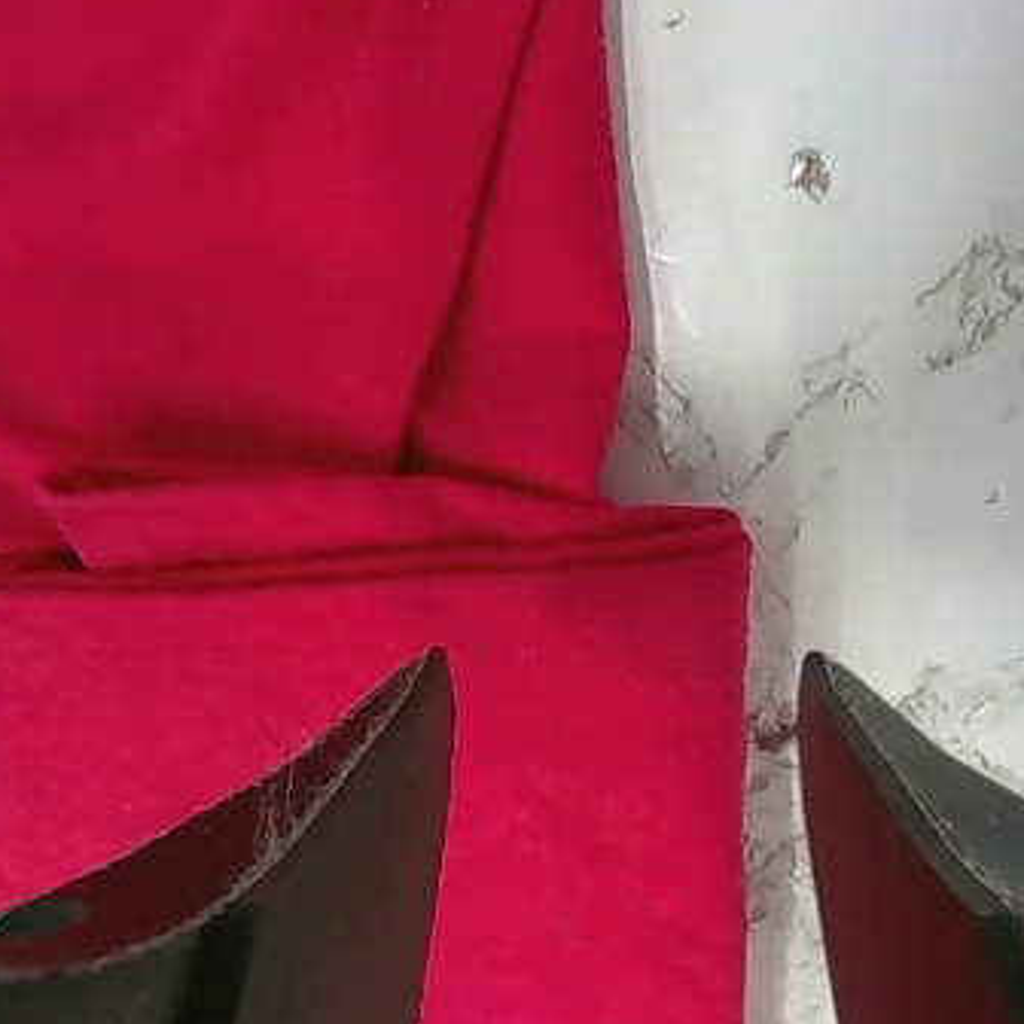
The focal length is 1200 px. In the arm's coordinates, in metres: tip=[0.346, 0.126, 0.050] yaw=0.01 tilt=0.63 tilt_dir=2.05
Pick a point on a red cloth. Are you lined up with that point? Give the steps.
Red cloth: pixel (150, 315)
Spot straight below the gripper: (674, 623)
Offset right in the picture ≈ -0.085 m
Offset up in the picture ≈ 0.041 m
Picture right, in the arm's axes = (cos(yaw), sin(yaw)) = (cos(0.01), sin(0.01)) = (1.000, 0.010)
Picture up, in the arm's axes = (-sin(yaw), cos(yaw)) = (-0.010, 1.000)
Move = offset right × picture right + offset up × picture up = -0.085 × (1.000, 0.010) + 0.041 × (-0.010, 1.000) = (-0.085, 0.040) m
Target = tip + move = (0.346, 0.126) + (-0.085, 0.040) = (0.261, 0.166) m
Distance to move = √((-0.085)² + 0.040²) = 0.094 m
Lined up (within 0.02 m)? 0.094 ≥ 0.02, so no
